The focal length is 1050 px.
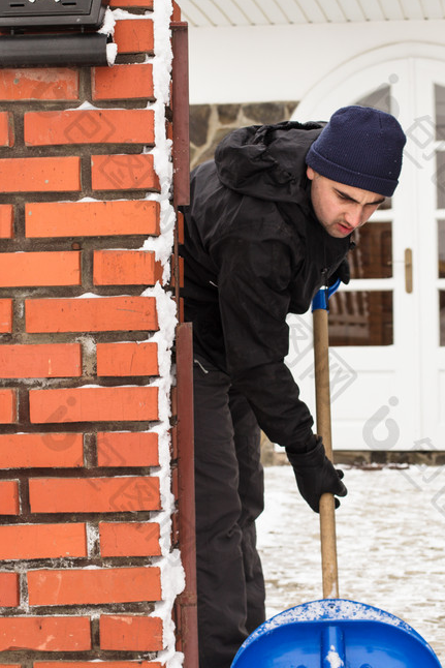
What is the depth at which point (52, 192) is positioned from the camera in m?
2.37

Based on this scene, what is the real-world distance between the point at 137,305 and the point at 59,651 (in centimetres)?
80

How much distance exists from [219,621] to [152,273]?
1.10 m

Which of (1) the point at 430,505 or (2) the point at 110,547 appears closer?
(2) the point at 110,547

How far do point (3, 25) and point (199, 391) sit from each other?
3.73 ft

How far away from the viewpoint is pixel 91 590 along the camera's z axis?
237 centimetres

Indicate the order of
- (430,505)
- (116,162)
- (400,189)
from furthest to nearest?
(400,189)
(430,505)
(116,162)

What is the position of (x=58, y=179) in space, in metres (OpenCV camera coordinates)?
(-0.37, -0.34, 2.35)

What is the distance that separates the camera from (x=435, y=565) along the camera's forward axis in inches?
173

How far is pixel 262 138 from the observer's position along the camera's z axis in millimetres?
2789

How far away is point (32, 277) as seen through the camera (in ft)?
7.77

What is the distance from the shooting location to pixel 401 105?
21.7ft

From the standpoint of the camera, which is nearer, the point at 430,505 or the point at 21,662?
the point at 21,662

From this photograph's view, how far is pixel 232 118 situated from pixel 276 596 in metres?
3.60

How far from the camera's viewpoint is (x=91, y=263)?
2366 mm

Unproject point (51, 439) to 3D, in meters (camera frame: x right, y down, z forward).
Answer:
(-0.38, 0.24, 2.38)

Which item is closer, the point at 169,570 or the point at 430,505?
the point at 169,570

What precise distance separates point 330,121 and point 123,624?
1.30m

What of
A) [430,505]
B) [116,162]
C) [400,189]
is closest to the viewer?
[116,162]

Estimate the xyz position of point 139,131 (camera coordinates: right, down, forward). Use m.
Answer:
(-0.18, -0.45, 2.33)

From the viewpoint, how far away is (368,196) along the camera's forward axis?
2569 mm

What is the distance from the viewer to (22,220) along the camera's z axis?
238 cm

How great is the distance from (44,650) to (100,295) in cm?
81
